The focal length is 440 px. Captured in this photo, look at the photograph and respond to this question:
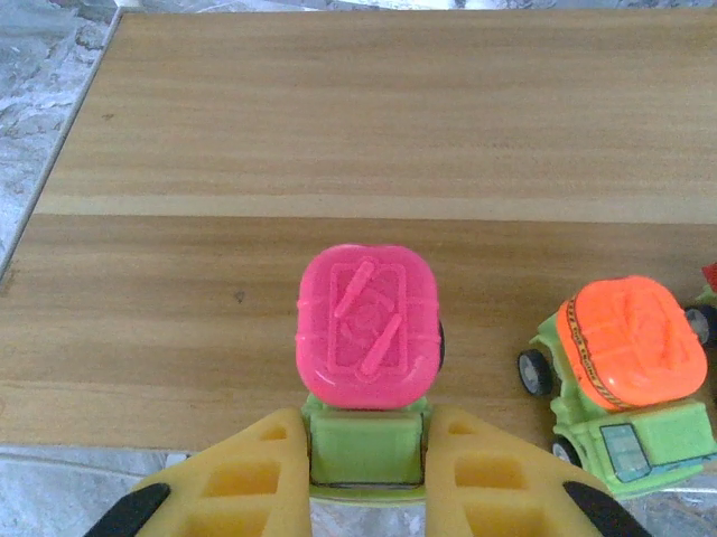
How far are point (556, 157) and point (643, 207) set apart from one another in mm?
35

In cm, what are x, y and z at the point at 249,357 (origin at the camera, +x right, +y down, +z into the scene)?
(-3.4, 2.7, 13.3)

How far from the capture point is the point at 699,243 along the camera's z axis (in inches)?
5.69

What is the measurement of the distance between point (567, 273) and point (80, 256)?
0.17 metres

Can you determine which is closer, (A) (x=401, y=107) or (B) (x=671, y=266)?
(B) (x=671, y=266)

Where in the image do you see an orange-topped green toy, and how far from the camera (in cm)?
[627, 358], 9.3 cm

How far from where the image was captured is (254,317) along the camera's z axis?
138 mm

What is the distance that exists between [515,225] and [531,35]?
4.05 inches

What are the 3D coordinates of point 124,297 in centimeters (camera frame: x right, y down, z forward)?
(-7.8, 0.9, 14.3)

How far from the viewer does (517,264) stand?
14.3 centimetres

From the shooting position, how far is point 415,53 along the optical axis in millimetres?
192

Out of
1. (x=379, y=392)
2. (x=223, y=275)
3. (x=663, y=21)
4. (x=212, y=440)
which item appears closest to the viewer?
(x=379, y=392)

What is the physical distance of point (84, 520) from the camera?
256 mm

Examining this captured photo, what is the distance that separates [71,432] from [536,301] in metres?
0.14

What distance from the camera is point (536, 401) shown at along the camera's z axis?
124mm

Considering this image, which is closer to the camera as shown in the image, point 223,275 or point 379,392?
point 379,392

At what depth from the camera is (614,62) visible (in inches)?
7.25

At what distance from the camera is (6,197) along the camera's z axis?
14.43 inches

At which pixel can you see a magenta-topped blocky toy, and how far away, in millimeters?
(364, 324), 74 millimeters
